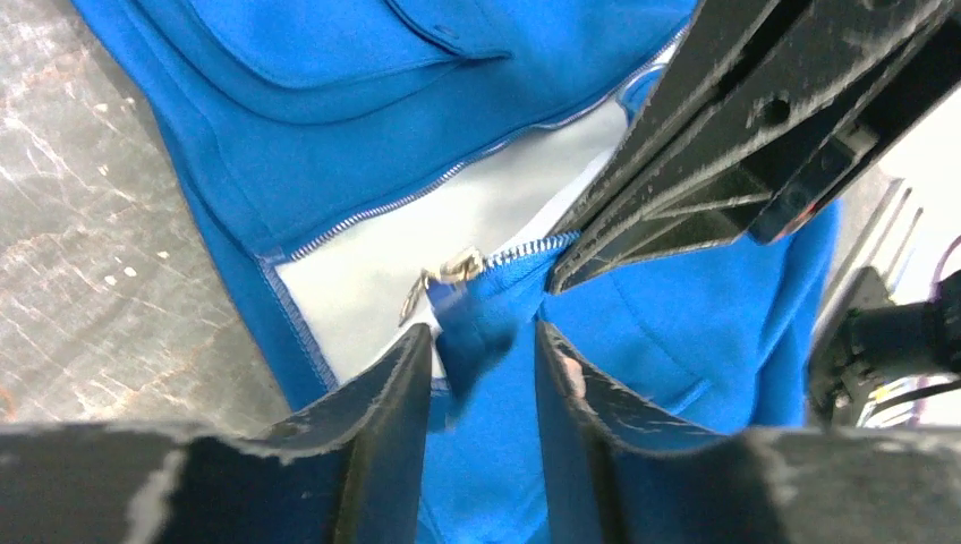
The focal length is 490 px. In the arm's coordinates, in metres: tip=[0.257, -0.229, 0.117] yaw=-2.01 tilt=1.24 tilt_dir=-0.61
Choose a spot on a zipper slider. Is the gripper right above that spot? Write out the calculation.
Zipper slider: pixel (461, 269)
Going straight down, the gripper lands at: (482, 334)
Error right in the picture ≈ -0.010 m
Error up in the picture ≈ 0.017 m
Picture right, in the arm's axes = (cos(yaw), sin(yaw)) = (cos(-2.01), sin(-2.01)) = (-0.425, -0.905)
Picture up, in the arm's axes = (-sin(yaw), cos(yaw)) = (0.905, -0.425)
Move = error right × picture right + error up × picture up = -0.010 × (-0.425, -0.905) + 0.017 × (0.905, -0.425) = (0.020, 0.002) m
Target = tip + move = (0.257, -0.229) + (0.020, 0.002) = (0.277, -0.227) m
Length of the move = √(0.020² + 0.002²) = 0.02010 m
Lined up (within 0.02 m)? 0.02010 ≥ 0.02, so no
